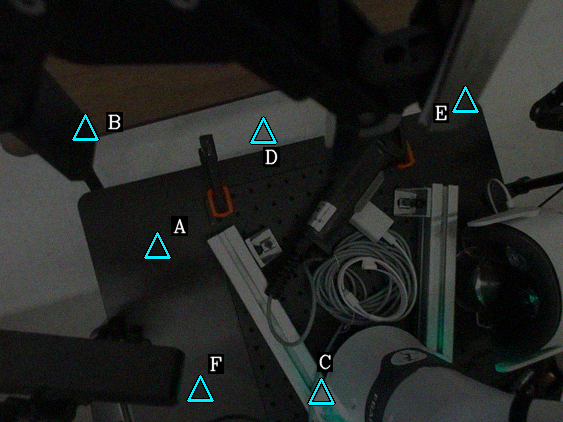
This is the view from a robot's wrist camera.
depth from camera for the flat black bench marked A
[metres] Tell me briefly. Looks like 0.549 m.
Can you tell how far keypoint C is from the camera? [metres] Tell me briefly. Looks like 0.536 m.
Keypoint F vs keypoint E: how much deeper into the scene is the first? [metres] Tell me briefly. About 0.437 m further away.
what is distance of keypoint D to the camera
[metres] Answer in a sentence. Keypoint D sits about 1.156 m away.
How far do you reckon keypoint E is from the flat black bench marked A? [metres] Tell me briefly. ~0.491 m
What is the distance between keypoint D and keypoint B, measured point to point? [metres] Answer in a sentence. The distance is about 1.015 m.
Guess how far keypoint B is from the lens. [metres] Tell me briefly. Close to 0.158 m.
